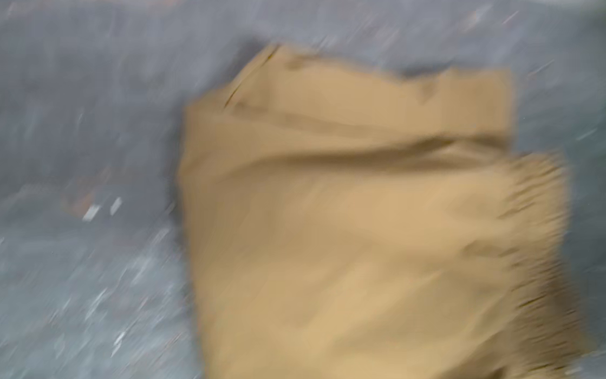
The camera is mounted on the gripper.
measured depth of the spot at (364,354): 22.4 centimetres
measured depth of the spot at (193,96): 26.1 centimetres
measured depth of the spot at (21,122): 21.2 centimetres
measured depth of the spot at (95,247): 20.7 centimetres
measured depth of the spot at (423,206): 25.0 centimetres
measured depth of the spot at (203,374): 20.9 centimetres
